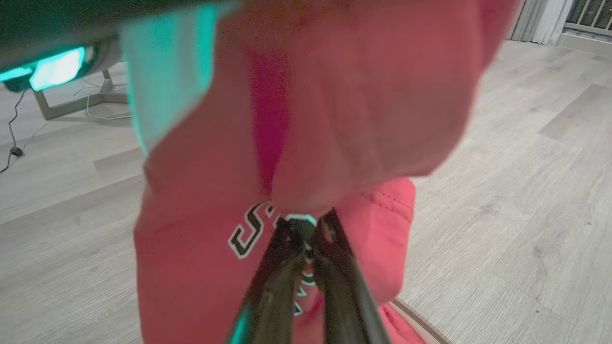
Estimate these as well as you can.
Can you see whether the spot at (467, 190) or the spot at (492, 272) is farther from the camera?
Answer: It would be the spot at (467, 190).
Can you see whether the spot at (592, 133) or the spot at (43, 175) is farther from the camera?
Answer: It would be the spot at (592, 133).
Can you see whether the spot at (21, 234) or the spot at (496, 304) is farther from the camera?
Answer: It would be the spot at (21, 234).
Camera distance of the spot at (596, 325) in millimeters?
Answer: Roughly 619 millimeters.
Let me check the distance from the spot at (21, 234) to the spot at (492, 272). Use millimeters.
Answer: It's about 1236 millimeters.
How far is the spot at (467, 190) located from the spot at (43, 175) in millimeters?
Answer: Best guess: 1452 millimeters.
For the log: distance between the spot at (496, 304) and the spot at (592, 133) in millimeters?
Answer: Just about 1283 millimeters.
